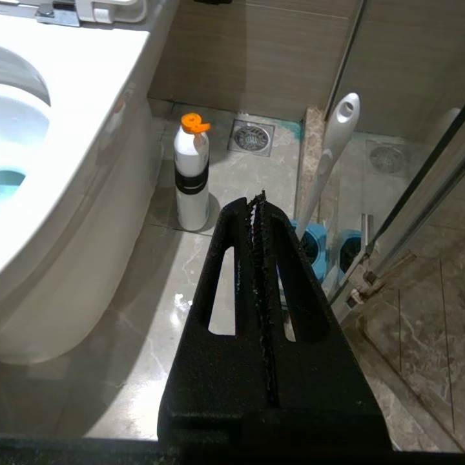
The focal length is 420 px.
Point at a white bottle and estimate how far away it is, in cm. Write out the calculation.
Pixel: (192, 149)
Edge pixels: (175, 171), (208, 172)
Size in pixels = √((208 - 175)² + (172 - 171)²) = 33 px
True size ≈ 5.4 cm
Distance = focal length · true size / size in pixels = 420 · 5.4 / 33 = 68.7 cm
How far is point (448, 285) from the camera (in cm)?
78.9
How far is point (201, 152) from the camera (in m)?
0.66
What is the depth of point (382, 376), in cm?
68.6
